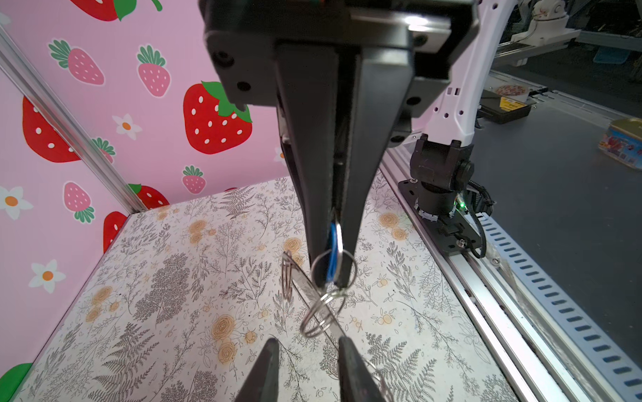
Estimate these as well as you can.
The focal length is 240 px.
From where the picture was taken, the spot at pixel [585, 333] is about 303 millimetres away.
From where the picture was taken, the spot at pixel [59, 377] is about 351 millimetres away.
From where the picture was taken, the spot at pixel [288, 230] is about 513 millimetres away.
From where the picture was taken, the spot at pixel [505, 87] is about 795 millimetres away.
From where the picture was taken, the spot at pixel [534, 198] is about 473 millimetres away.
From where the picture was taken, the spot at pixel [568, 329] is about 308 millimetres away.
